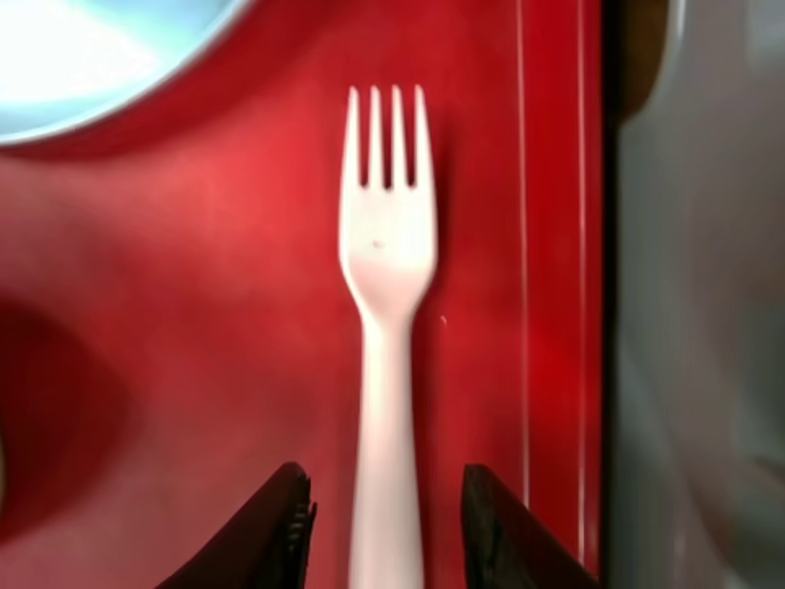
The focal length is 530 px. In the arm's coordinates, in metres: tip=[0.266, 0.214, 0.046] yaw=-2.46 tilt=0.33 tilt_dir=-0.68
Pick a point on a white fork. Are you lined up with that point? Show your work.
White fork: at (386, 221)
Going straight down, the gripper lands at: (397, 404)
Error right in the image ≈ -0.004 m
Error up in the image ≈ 0.048 m
Image right, in the arm's axes = (cos(yaw), sin(yaw)) = (cos(-2.46), sin(-2.46)) = (-0.777, -0.630)
Image up, in the arm's axes = (-sin(yaw), cos(yaw)) = (0.630, -0.777)
Move = error right × image right + error up × image up = -0.004 × (-0.777, -0.630) + 0.048 × (0.630, -0.777) = (0.033, -0.035) m
New position = tip + move = (0.266, 0.214) + (0.033, -0.035) = (0.299, 0.179) m
Distance to move = √(0.033² + (-0.035)²) = 0.048 m
Lined up (within 0.02 m)? 0.048 ≥ 0.02, so no
